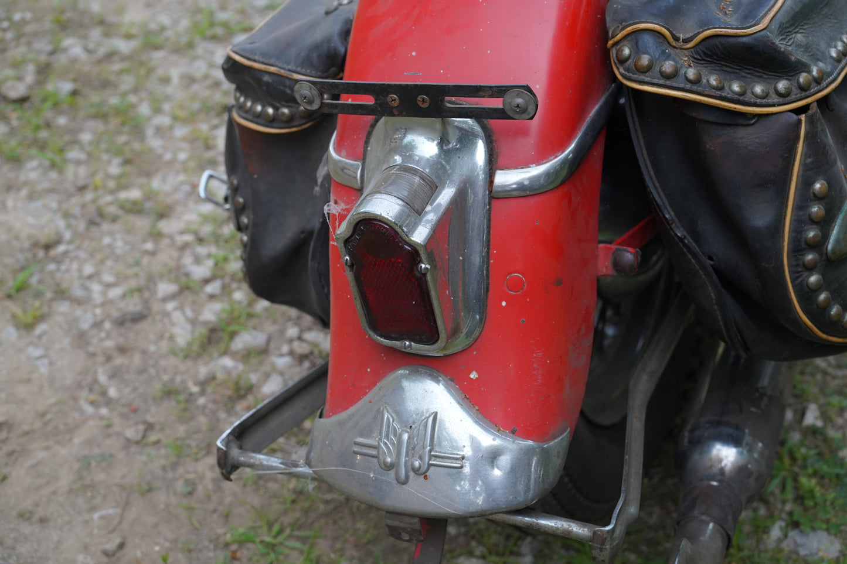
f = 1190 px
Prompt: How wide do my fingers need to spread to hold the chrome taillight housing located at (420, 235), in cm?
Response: 9.9

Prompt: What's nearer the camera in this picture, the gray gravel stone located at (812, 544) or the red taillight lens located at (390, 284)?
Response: red taillight lens

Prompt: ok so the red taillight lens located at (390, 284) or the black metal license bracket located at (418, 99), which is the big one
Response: black metal license bracket

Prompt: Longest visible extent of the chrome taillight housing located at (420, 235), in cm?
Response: 15.3

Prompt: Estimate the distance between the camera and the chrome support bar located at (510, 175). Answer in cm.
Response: 78.0

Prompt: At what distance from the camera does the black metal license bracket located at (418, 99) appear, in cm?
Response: 76.7

